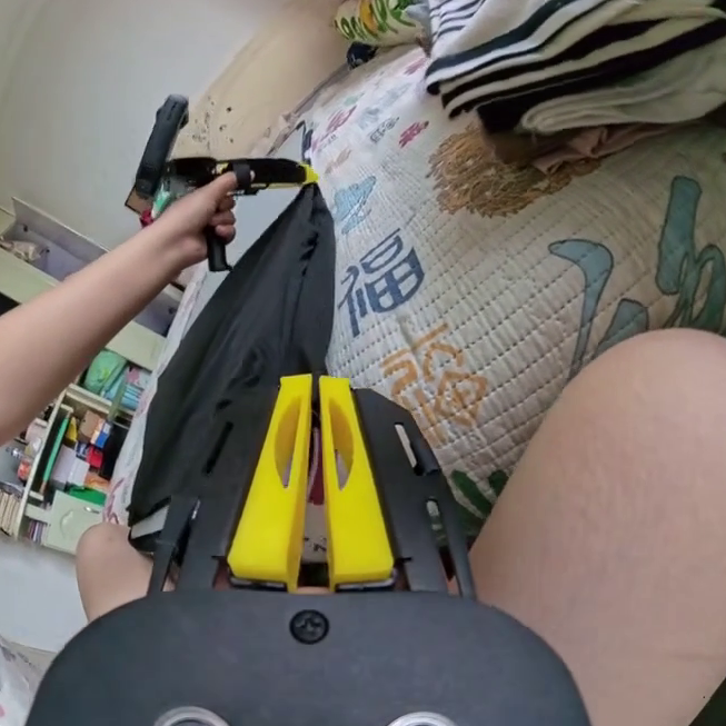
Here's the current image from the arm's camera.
**Question:** Tell me if the surface at (370, 331) is beyond 200 mm from the camera. True or false?
**Answer:** true

**Question:** What distance is the surface at (470, 360) from the camera at (millimetres)?
**Answer:** around 207 mm

**Question:** which of the surface at (436, 340) and the surface at (458, 198) does the camera see from farther away
**Answer:** the surface at (458, 198)

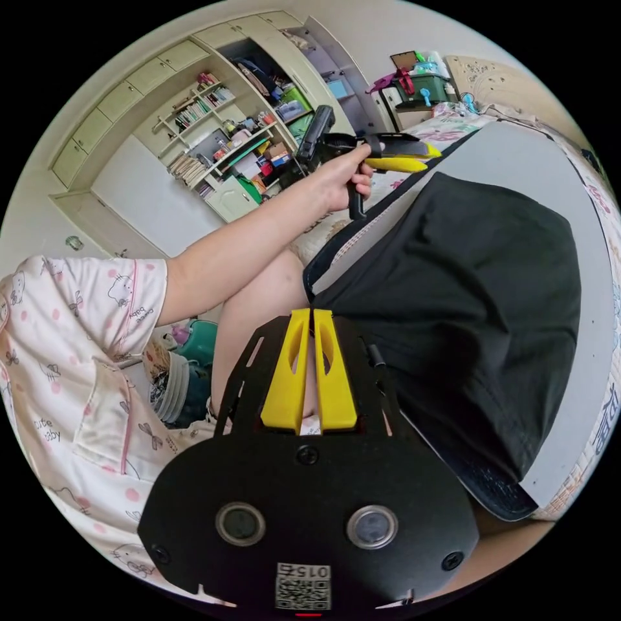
**Question:** Tell me if the surface at (389, 213) is beyond 100 mm from the camera. True or false?
**Answer:** true

**Question:** What distance is the surface at (402, 315) from the camera at (millimetres)?
**Answer:** around 222 mm

**Question:** which of the surface at (438, 341) and the surface at (406, 216) does the camera see from farther away
**Answer:** the surface at (406, 216)

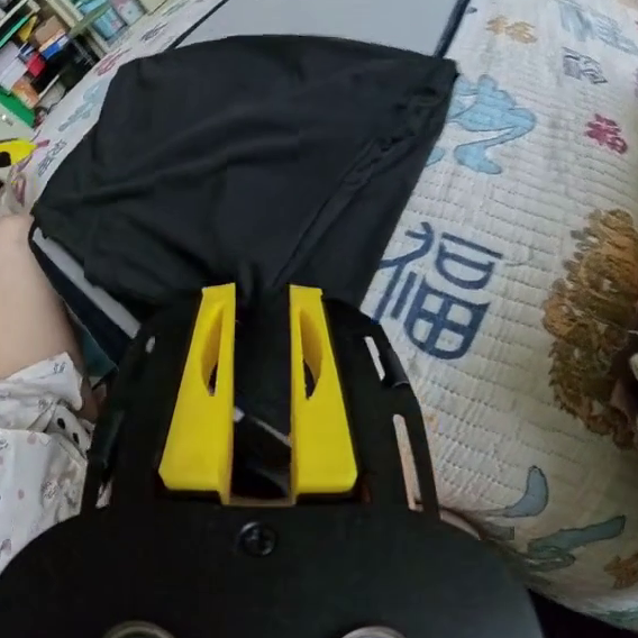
**Question:** Tell me if the surface at (459, 397) is beyond 470 mm from the camera. True or false?
**Answer:** false

**Question:** What distance is the surface at (8, 130) from the camera at (millimetres)?
**Answer:** around 1328 mm

